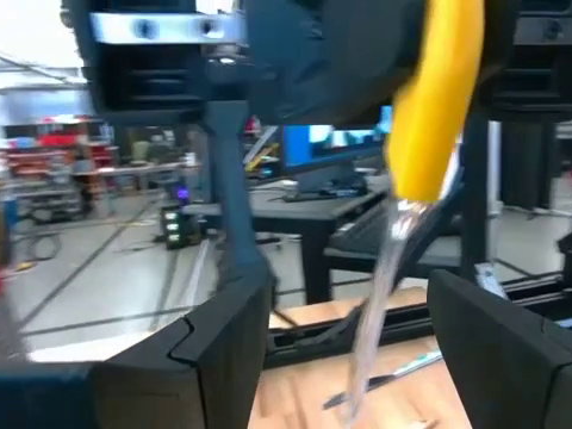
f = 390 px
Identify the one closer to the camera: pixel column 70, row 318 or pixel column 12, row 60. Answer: pixel column 70, row 318
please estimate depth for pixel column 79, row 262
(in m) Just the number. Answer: 4.05
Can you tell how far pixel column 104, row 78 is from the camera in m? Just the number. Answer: 0.14
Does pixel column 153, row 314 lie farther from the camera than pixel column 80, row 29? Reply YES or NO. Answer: YES
